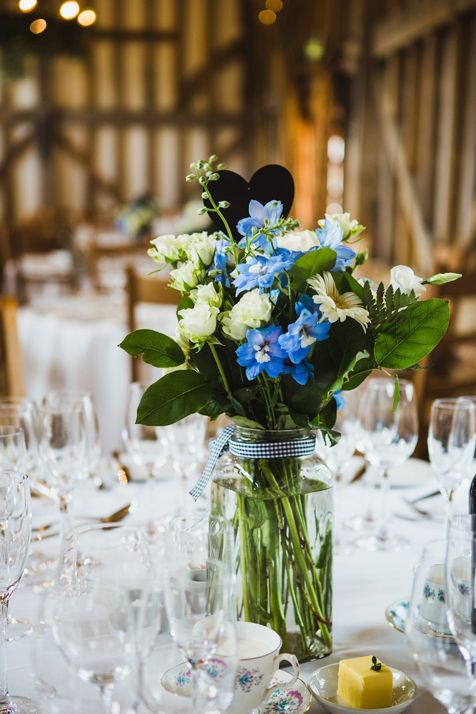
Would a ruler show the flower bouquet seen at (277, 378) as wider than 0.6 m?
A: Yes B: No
B
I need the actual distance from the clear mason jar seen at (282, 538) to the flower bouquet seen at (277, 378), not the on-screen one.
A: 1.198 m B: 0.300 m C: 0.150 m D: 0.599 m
C
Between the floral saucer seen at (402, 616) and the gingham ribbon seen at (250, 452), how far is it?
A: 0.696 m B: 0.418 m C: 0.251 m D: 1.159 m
C
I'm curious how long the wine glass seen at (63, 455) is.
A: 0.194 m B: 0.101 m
A
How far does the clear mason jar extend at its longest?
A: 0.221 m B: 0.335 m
A
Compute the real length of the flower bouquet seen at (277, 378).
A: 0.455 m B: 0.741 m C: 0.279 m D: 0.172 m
A
